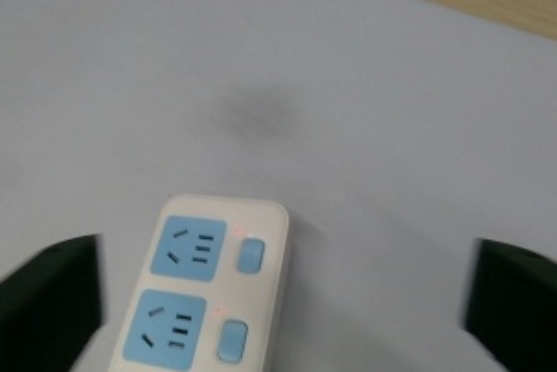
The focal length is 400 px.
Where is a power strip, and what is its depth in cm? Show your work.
Position in the image: (197, 323)
Opposite edges: (128, 312), (275, 337)
Size in pixels = √((275 − 128)² + (337 − 312)²) = 149 px
Real size ≈ 7.1 cm
Distance from the camera = focal length × real size ÷ size in pixels = 400 × 7.1 ÷ 149 = 19.1 cm
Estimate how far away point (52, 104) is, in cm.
33.0
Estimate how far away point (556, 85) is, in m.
0.24
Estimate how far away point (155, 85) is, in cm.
31.5
